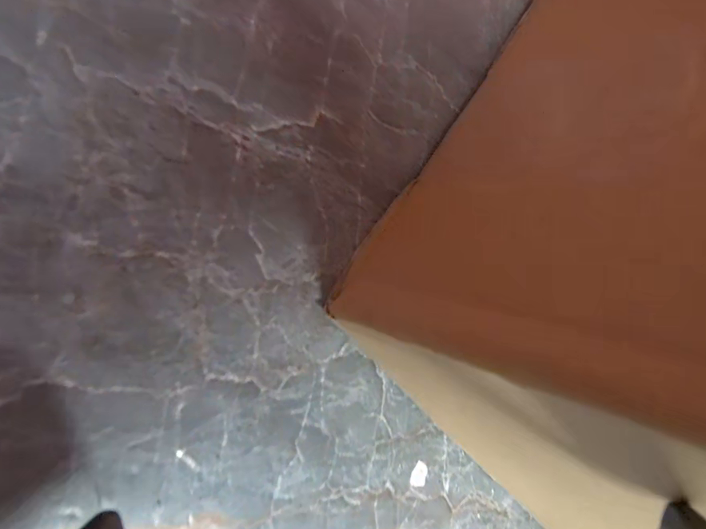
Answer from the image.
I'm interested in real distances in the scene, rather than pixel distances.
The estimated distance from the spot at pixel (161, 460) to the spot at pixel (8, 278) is 4.8 cm.
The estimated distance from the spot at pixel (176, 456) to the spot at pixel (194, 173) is 5.9 cm.
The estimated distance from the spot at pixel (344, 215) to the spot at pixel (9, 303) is 7.6 cm.
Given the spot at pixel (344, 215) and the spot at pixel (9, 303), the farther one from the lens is the spot at pixel (344, 215).
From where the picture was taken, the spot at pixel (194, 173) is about 12.2 cm away.
